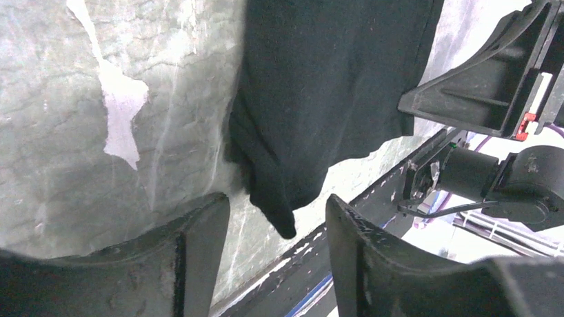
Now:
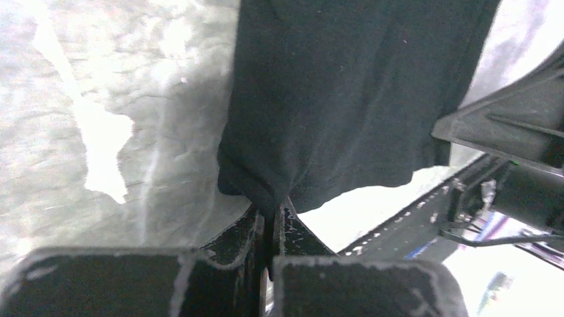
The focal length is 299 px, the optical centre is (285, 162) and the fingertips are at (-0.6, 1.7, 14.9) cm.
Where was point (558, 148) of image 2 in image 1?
[496, 114]
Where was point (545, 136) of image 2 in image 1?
[485, 105]
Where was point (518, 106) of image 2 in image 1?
[464, 82]
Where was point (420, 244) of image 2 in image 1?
[383, 221]
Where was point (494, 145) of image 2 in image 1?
[447, 115]
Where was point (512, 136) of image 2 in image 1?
[461, 106]
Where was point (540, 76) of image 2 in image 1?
[481, 57]
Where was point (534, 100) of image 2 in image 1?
[476, 77]
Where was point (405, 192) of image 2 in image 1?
[371, 171]
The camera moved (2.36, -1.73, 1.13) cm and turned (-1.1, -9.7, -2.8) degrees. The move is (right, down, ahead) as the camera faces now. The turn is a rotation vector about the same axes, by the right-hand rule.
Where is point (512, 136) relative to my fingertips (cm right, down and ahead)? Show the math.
In image 1: (461, 106)
Lens distortion: too large to triangulate
Estimated depth: about 20.0 cm
Right of the camera: about 15.4 cm
Down from the camera: about -1.8 cm
Offset = (right, down, depth) - fingertips = (15.4, -1.8, 20.0) - (-0.6, 1.7, 14.9) = (16.0, -3.5, 5.1) cm
Between the fingers? no
